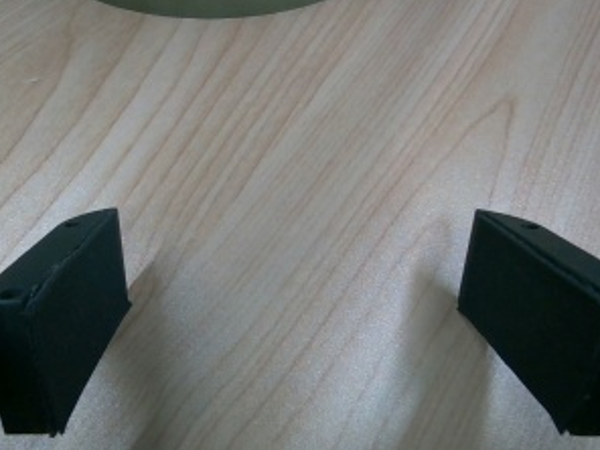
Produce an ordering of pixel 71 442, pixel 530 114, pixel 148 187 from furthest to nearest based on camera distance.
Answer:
pixel 530 114, pixel 148 187, pixel 71 442

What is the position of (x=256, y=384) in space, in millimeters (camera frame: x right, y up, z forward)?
(-9, -34, 92)

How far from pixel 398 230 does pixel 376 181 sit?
0.048ft

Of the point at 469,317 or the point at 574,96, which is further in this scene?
the point at 574,96

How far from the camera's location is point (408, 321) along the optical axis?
102 mm

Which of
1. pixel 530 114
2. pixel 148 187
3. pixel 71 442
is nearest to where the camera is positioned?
pixel 71 442

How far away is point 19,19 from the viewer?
136 mm

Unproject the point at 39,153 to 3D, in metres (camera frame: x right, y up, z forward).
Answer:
(-0.071, 0.020, 0.114)

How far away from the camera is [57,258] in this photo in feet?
0.217

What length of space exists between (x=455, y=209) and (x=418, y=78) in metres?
0.045

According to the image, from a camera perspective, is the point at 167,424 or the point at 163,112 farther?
the point at 163,112

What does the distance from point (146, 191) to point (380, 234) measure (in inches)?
2.37

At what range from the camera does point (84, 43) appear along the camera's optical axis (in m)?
0.133

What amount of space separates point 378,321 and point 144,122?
0.082 meters

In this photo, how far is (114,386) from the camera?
0.089 meters

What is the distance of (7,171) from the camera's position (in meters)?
0.110

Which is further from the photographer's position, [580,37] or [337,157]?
[580,37]

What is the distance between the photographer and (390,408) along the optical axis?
0.093 meters

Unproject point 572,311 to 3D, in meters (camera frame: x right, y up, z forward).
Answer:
(0.040, -0.013, 0.068)

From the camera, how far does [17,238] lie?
0.336 ft

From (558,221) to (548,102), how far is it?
4.0cm

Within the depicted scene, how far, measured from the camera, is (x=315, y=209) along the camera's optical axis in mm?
113

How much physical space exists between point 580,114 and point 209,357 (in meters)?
0.124
